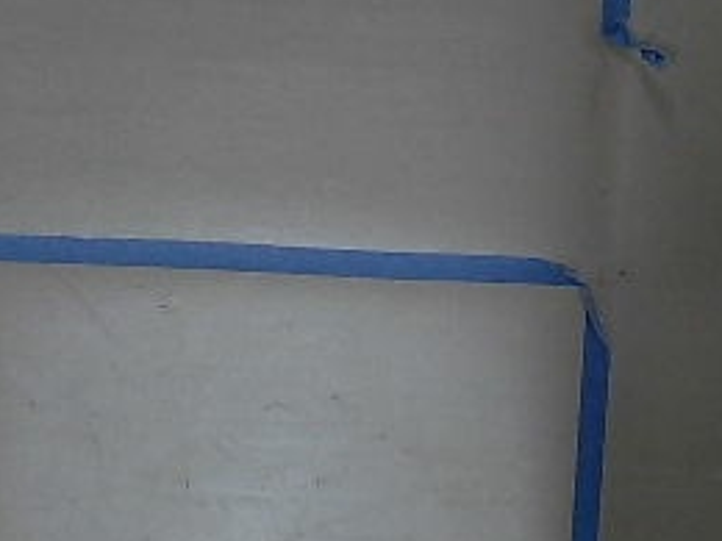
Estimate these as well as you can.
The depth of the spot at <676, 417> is 18.3 inches.
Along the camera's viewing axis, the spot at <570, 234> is 18.2 inches out.
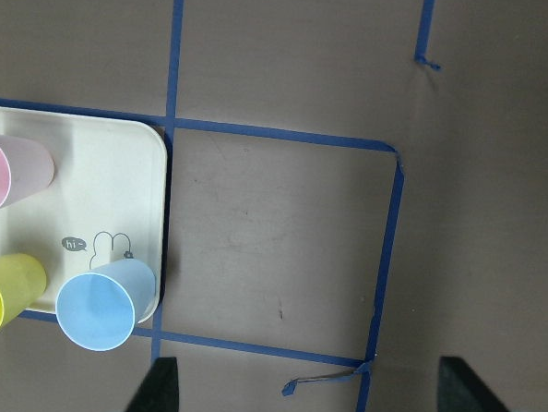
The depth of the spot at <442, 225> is 17.1 inches.
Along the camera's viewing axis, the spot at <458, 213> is 16.9 inches out.
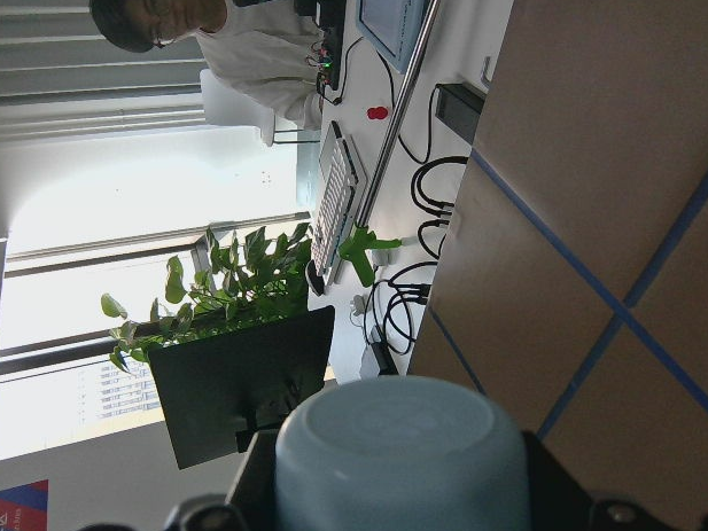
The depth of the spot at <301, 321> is 36.5 inches.
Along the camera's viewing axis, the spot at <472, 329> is 24.9 inches out.
